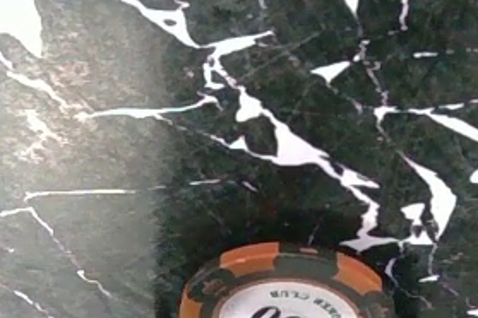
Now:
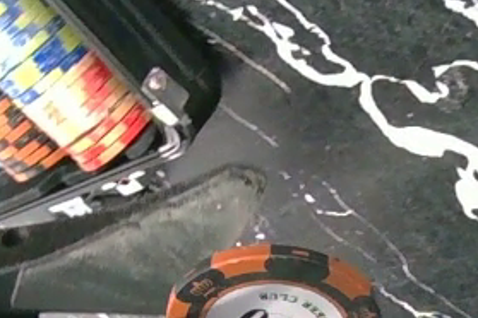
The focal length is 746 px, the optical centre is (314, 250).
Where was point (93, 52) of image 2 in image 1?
out of view
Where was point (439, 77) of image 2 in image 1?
out of view
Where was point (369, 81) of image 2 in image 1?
out of view
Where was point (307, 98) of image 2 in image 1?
out of view
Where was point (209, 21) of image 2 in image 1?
out of view
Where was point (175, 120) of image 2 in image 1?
out of view
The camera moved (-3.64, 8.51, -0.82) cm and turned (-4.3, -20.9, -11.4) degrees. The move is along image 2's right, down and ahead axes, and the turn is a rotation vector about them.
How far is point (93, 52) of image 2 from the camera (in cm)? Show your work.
Same point in image 1: out of view, so can't triangulate
Depth: about 22.8 cm
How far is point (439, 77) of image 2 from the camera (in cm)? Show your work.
Same point in image 1: out of view, so can't triangulate
Depth: about 22.1 cm
